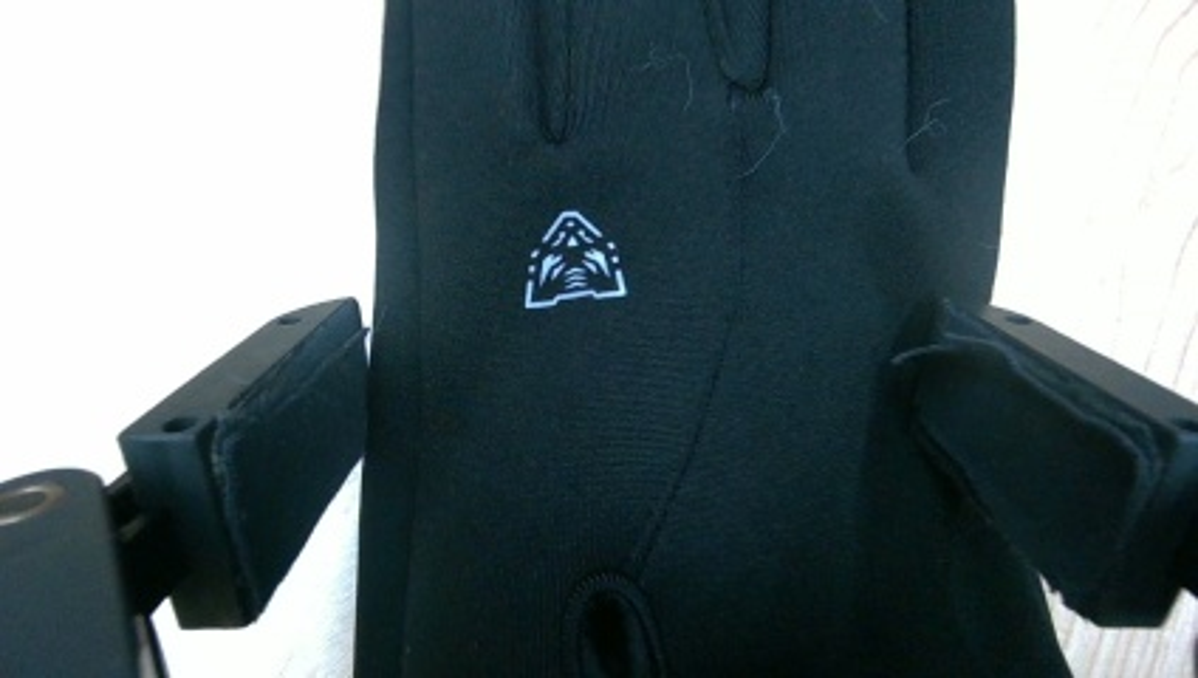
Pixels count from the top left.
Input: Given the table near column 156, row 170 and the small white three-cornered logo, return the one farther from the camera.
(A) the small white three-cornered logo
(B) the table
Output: B
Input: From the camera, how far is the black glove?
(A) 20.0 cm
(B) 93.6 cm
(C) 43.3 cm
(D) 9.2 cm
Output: D
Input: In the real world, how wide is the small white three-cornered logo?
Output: 1.3 cm
